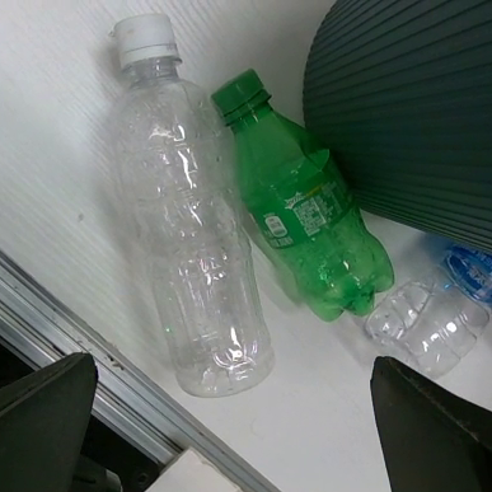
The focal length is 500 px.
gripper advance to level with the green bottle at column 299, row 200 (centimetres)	14.4
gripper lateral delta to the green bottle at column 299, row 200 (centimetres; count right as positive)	3.3
